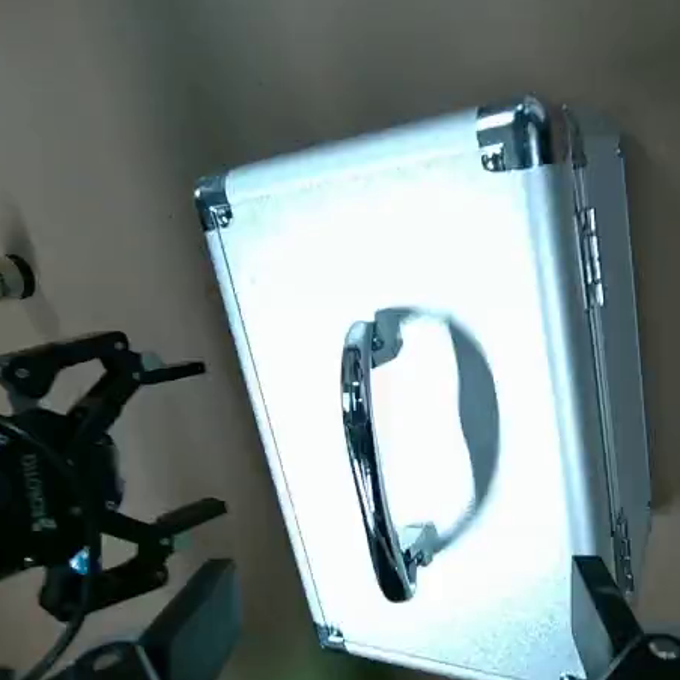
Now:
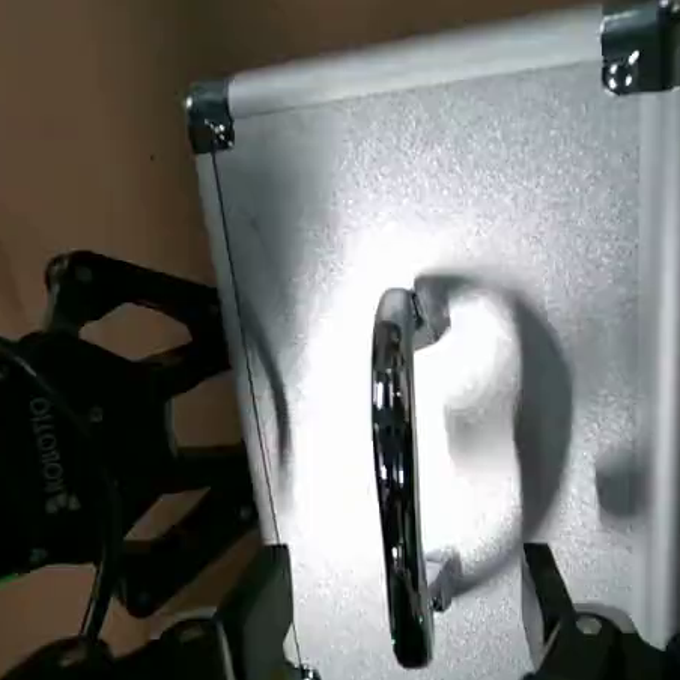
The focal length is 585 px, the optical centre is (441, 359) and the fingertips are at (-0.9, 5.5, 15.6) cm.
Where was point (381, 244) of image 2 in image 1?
[347, 290]
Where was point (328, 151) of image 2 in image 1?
[303, 223]
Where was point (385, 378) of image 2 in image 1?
[351, 389]
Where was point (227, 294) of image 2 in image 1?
[240, 338]
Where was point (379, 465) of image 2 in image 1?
[351, 456]
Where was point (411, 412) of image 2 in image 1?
[370, 413]
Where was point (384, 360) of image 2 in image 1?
[349, 375]
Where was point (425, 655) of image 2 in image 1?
[404, 593]
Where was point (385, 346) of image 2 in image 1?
[351, 365]
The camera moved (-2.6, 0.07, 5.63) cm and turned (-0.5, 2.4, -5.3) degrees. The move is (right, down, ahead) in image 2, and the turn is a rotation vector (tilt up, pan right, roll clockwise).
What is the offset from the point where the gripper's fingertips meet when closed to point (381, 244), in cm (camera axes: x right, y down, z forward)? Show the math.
In image 1: (347, 290)
Lens distortion: small
Without the rotation = (347, 290) rotated by (0.5, -2.4, 5.3) degrees = (329, 275)
Shift in x = 329 − 381 = -52 px
Pixels from centre = 329 − 441 = -112 px
Depth = (focal length × move right − pixels from centre × move ahead) / shift = (585 × (-2.6) − (-112) × 5.63) / (-52) = (-1521 − (-630.56)) / (-52) = -890.44 / (-52) = 17.1 cm
Right of the camera = (x − centre x) × depth / focal length = (381 − 441) × 17.1 / 585 = -1.8 cm
Down from the camera = (y − centre y) × depth / focal length = (244 − 359) × 17.1 / 585 = -3.4 cm
Offset = (right, down, depth) − fingertips = (-1.8, -3.4, 17.1) − (-0.9, 5.5, 15.6) = (-0.9, -8.9, 1.5) cm
Between the fingers? no
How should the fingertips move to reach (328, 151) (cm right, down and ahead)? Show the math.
In image 1: (303, 223)
Lens distortion: small
Without the rotation = (303, 223) rotated by (0.5, -2.4, 5.3) degrees = (290, 203)
Shift in y = 203 − 151 = 52 px
Pixels from centre = 203 − 359 = -156 px
Depth = (focal length × move down − pixels from centre × move ahead) / shift = (585 × 0.07 − (-156) × 5.63) / 52 = (40.95 − (-878.28)) / 52 = 919.23 / 52 = 17.7 cm
Right of the camera = (x − centre x) × depth / focal length = (328 − 441) × 17.7 / 585 = -3.4 cm
Down from the camera = (y − centre y) × depth / focal length = (151 − 359) × 17.7 / 585 = -6.3 cm
Offset = (right, down, depth) − fingertips = (-3.4, -6.3, 17.7) − (-0.9, 5.5, 15.6) = (-2.5, -11.8, 2.1) cm
Between the fingers? no
